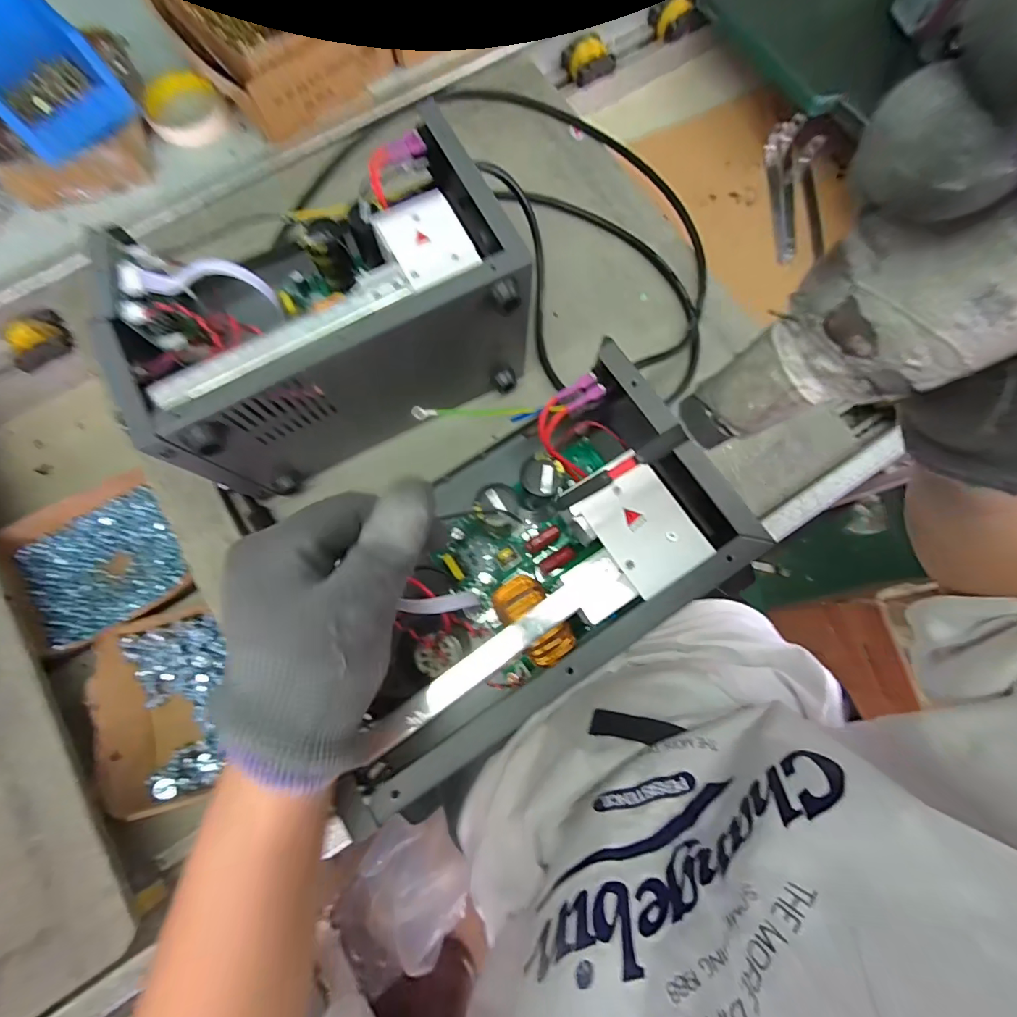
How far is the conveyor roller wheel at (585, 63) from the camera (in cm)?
59.1
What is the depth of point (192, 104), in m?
0.509
